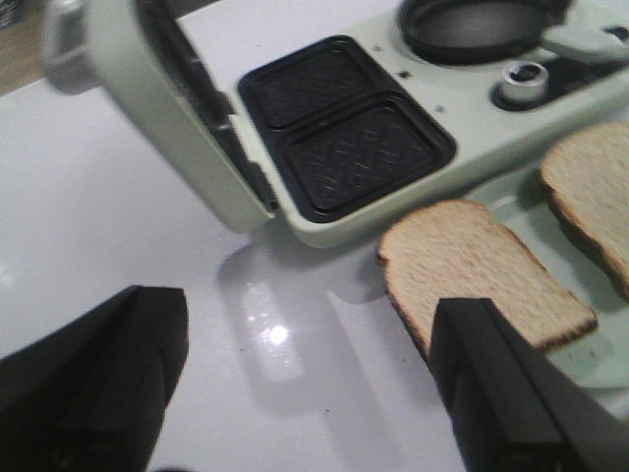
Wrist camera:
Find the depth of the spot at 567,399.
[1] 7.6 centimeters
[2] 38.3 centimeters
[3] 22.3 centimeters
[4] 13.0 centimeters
1
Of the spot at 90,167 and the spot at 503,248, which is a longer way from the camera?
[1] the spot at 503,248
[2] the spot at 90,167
2
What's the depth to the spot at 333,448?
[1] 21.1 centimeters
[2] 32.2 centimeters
2
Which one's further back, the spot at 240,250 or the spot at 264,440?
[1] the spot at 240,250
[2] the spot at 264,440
1
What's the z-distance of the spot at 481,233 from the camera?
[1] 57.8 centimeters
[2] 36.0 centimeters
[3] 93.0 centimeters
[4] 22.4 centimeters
2
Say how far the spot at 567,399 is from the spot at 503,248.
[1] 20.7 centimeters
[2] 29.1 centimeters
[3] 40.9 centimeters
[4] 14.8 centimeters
2
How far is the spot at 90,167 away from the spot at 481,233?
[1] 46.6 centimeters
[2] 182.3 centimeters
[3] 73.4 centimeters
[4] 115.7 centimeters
1
